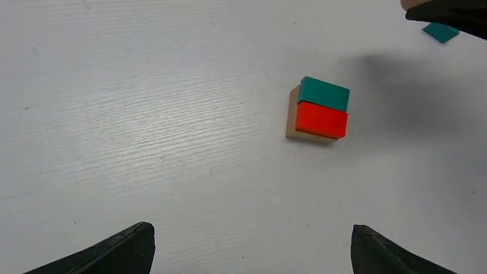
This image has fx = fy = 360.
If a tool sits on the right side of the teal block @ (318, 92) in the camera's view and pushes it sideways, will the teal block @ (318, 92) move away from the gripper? No
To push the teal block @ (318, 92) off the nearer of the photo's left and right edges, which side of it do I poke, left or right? Left
